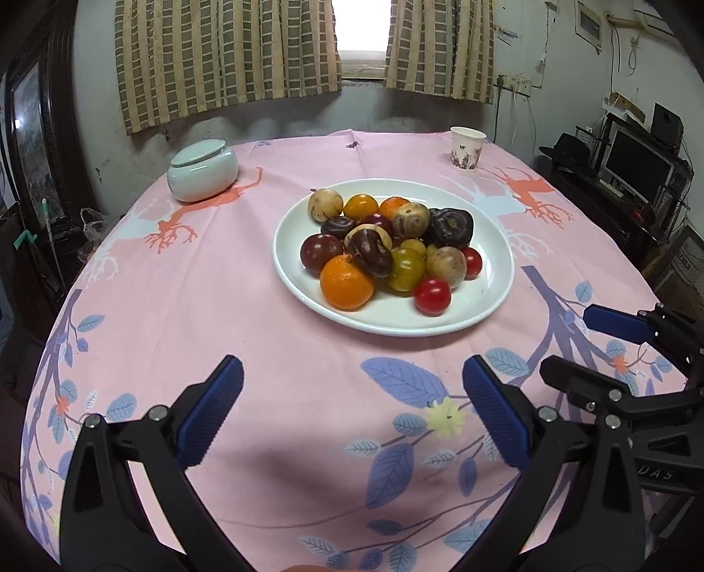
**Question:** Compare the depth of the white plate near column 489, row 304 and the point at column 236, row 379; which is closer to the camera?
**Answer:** point at column 236, row 379

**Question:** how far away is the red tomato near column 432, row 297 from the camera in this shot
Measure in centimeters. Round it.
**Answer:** 22

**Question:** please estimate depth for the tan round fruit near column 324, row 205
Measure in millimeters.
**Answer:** 305

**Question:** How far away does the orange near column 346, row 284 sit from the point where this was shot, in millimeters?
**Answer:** 216

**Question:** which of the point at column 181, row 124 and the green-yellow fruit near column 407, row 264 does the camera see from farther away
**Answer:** point at column 181, row 124

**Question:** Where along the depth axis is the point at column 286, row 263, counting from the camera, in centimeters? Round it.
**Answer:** 26

